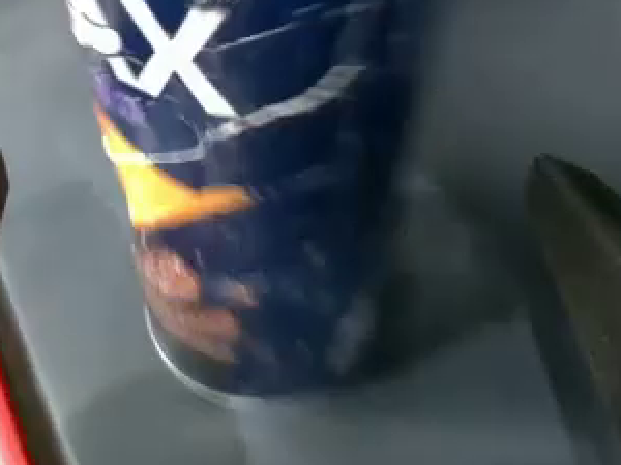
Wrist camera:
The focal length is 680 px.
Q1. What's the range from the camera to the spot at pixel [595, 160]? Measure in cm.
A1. 24.7 centimeters

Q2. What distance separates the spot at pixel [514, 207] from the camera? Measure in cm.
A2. 23.5 centimeters

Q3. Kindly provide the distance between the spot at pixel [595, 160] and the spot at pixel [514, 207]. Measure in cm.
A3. 3.7 centimeters

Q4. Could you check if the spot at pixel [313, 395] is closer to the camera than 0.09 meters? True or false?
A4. false

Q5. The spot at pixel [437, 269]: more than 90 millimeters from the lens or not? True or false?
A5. true

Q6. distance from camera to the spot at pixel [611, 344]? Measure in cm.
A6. 10.5 centimeters

